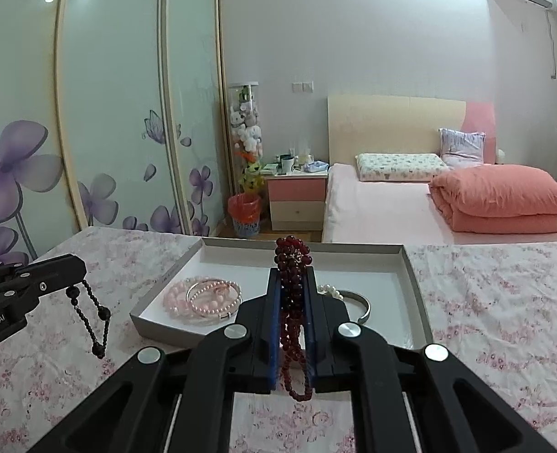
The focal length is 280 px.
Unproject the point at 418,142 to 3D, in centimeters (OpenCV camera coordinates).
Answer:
(111.1, -65.3, 196.3)

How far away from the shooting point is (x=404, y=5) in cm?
158.3

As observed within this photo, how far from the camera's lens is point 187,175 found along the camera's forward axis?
1754mm

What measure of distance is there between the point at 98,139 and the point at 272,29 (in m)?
1.692

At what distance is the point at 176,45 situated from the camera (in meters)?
1.433

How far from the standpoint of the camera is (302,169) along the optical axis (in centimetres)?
209.6

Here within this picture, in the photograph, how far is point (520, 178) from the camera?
36.65 inches

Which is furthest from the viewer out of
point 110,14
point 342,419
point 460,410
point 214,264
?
point 110,14

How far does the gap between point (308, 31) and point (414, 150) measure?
1296 millimetres

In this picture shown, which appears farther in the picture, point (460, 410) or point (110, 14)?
point (110, 14)

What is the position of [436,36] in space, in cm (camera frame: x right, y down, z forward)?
(128.2, -152.9, 163.4)

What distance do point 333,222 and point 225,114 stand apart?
4.964 feet

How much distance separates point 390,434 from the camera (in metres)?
0.042

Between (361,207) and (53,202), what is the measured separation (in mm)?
1389

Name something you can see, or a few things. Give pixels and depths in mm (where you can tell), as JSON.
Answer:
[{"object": "floral cloth", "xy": [520, 320], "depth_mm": 237}, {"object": "dark red bead bracelet", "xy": [292, 320]}]

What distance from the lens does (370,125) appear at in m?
2.011

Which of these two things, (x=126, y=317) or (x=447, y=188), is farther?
(x=447, y=188)

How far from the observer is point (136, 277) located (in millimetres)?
415
